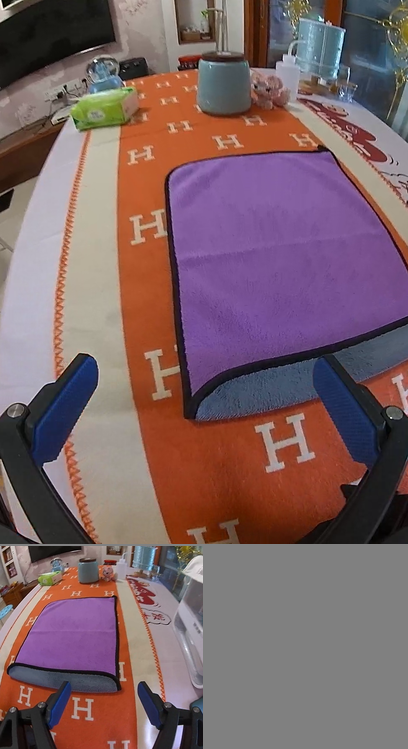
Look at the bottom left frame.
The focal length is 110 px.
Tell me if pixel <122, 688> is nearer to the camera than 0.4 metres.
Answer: Yes
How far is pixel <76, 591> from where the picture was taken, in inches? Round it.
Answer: 18 inches
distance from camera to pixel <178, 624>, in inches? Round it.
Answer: 11 inches
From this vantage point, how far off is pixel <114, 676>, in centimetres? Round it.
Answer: 21 centimetres
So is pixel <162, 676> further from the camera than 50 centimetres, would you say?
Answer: No
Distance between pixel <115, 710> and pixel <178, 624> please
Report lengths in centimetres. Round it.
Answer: 32 centimetres
